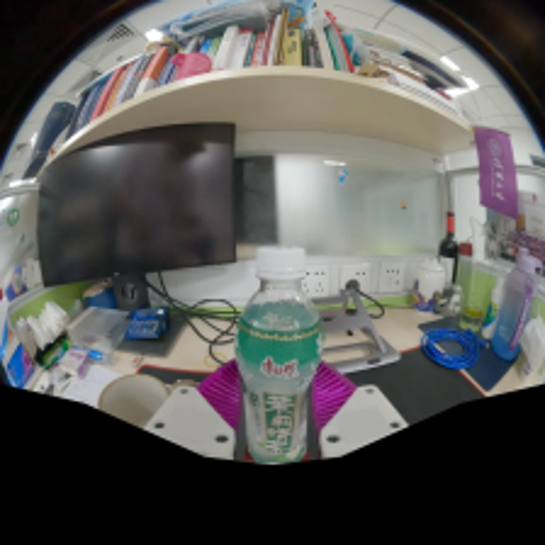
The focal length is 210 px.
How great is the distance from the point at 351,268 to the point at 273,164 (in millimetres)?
329

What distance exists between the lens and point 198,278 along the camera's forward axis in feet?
1.690

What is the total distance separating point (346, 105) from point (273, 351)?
0.423m

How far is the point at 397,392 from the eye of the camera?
23.6 centimetres

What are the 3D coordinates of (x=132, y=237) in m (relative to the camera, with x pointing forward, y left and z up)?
(0.369, 0.293, 0.072)

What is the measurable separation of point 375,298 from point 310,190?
0.335 meters

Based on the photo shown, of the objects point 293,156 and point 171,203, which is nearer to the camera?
point 171,203

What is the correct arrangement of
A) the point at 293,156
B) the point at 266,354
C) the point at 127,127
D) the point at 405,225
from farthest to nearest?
the point at 405,225
the point at 293,156
the point at 127,127
the point at 266,354

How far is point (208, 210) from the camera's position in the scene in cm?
41.4

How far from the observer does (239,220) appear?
0.524 m

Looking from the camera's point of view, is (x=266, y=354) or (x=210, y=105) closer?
(x=266, y=354)

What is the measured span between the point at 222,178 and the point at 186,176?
7.8cm

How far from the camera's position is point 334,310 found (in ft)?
1.513

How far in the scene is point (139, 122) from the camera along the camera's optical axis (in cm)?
28.1

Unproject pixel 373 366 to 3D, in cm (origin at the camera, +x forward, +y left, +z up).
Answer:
(30.6, -16.9, -16.0)

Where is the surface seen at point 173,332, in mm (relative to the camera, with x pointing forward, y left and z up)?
(431, 224, -136)

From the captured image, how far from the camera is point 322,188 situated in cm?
50.4

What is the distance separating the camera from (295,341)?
0.097 meters

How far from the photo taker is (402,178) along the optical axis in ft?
1.595

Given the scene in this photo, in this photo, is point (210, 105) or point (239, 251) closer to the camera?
point (210, 105)

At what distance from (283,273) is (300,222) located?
0.447 meters

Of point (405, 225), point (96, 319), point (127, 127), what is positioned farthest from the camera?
point (405, 225)

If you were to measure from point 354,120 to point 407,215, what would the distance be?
1.039 ft
